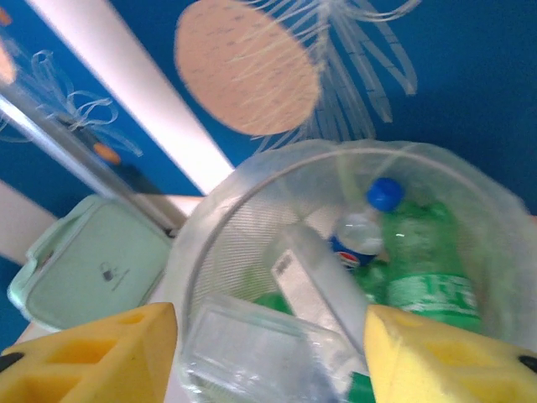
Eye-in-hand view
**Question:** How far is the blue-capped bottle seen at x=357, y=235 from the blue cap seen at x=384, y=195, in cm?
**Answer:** About 5.3 cm.

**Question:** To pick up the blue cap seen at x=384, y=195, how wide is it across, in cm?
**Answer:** About 2.9 cm.

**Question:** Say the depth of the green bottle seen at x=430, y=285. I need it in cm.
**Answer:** About 24.4 cm.

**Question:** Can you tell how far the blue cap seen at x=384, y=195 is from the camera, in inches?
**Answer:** About 11.9 in.

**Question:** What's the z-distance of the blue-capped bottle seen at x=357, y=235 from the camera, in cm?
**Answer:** About 33.2 cm.

